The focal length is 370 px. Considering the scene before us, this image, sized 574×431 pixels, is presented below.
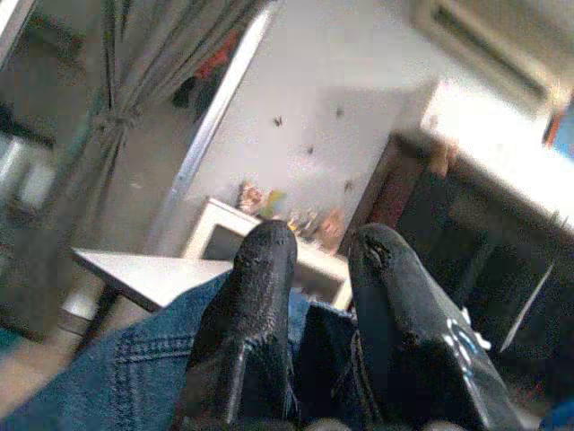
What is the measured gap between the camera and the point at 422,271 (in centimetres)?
7.1

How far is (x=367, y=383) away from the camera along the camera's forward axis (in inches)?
3.01

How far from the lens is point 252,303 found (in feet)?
0.210

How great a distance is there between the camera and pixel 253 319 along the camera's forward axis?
2.42 inches

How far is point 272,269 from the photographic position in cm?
7.1

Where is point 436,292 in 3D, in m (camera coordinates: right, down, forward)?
(0.027, 0.014, 0.066)

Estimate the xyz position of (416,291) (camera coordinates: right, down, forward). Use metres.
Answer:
(0.023, 0.014, 0.065)

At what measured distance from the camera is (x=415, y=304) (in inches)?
2.45

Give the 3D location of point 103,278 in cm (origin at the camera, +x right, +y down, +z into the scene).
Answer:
(-33.8, 11.6, 65.5)

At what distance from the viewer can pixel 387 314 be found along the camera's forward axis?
65 mm

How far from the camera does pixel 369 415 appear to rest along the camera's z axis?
8.2 cm

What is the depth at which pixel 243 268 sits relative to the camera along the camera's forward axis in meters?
0.072
